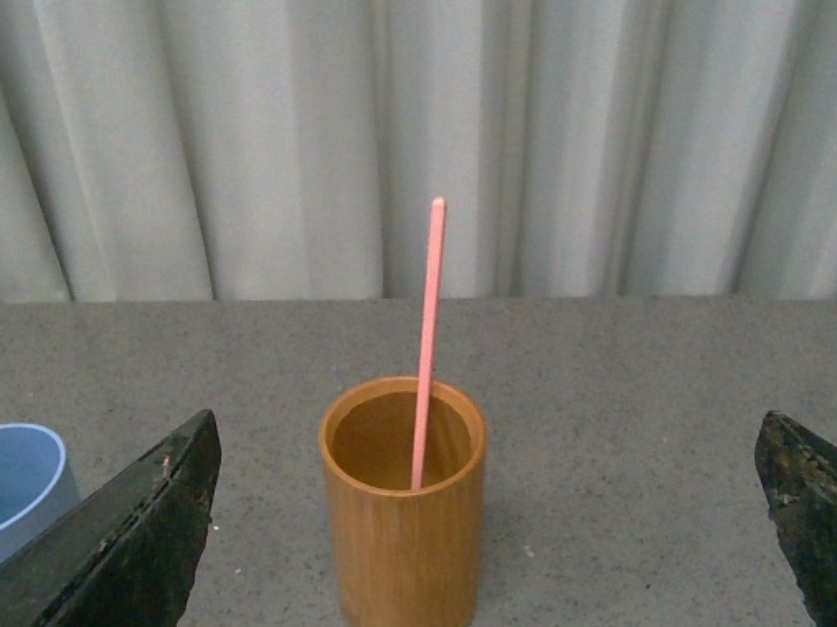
With respect to the gripper tips, the lateral displacement of the cup at (406, 545) is 0.6 in left.
The TCP, moving up or down in the tool frame to center on the cup at (406, 545), needs to go 7.2 in down.
The camera sees the cup at (406, 545) at a depth of 11.7 in.
